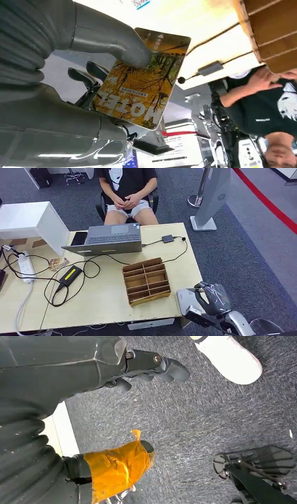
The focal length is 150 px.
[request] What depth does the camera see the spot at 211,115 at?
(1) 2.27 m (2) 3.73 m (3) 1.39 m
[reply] 1
